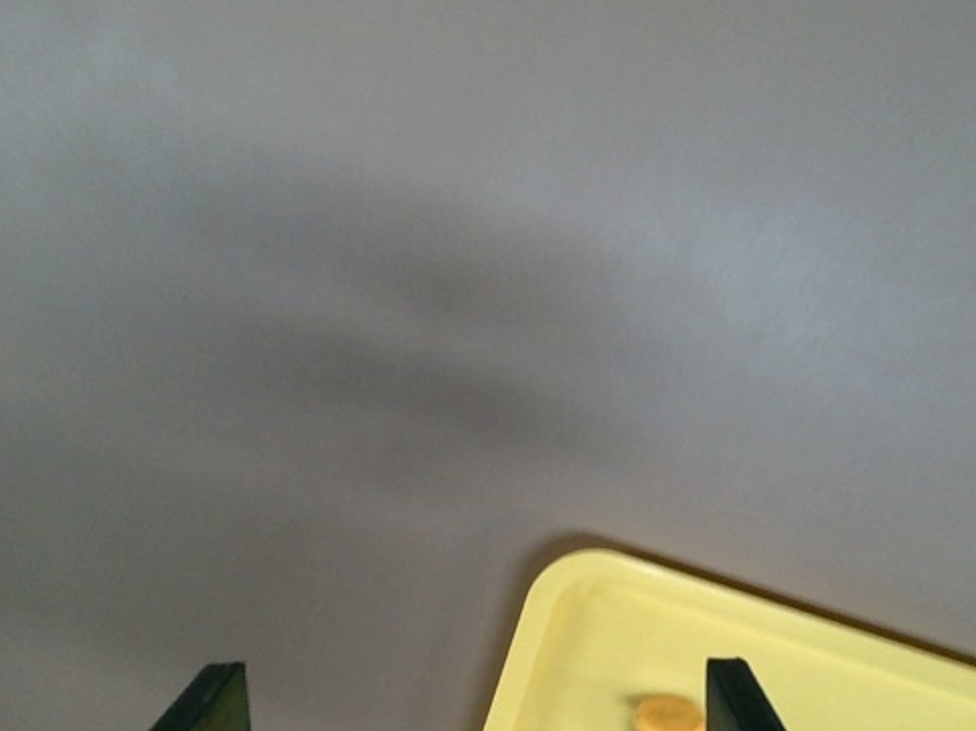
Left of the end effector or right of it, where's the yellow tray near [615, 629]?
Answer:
right
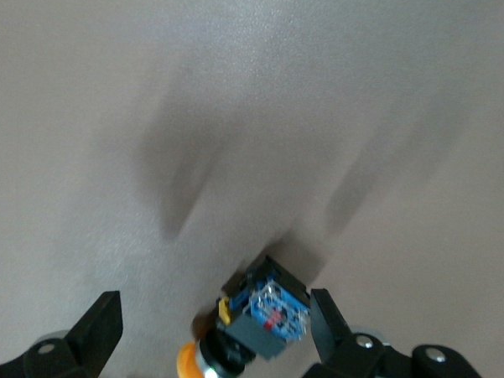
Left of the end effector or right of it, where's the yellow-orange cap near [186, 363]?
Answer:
left
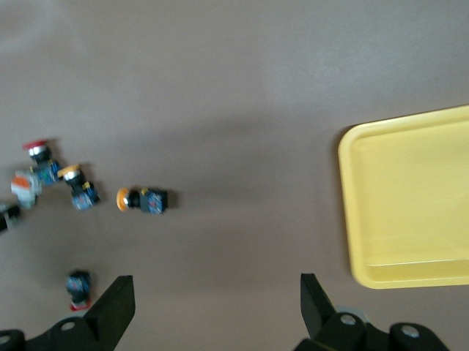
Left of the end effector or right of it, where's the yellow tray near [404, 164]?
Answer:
right
